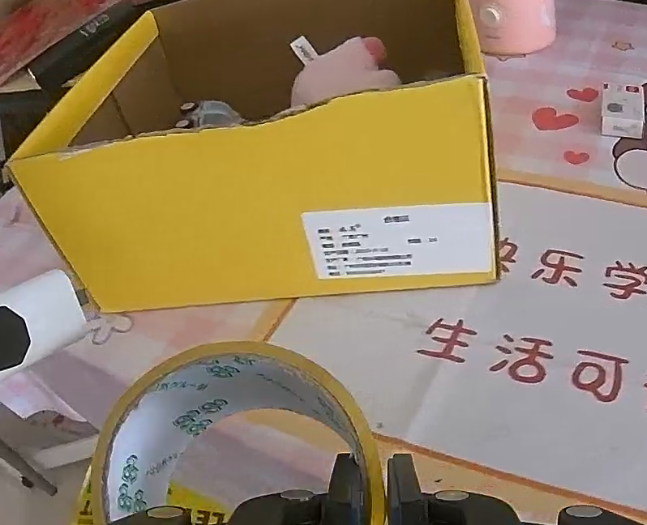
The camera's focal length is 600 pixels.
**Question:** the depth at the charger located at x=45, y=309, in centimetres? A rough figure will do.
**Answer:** The depth is 18 centimetres.

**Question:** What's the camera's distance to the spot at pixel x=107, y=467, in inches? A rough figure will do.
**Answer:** About 6 inches from the camera.

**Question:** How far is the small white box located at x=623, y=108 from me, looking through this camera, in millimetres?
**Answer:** Looks like 369 millimetres.

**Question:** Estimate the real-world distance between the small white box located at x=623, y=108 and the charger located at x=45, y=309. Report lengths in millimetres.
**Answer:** Approximately 368 millimetres.

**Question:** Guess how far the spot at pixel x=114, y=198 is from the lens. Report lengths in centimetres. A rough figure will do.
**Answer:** The camera is 29 centimetres from the spot at pixel x=114, y=198.

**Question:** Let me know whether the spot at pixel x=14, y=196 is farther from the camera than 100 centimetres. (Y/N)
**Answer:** N.

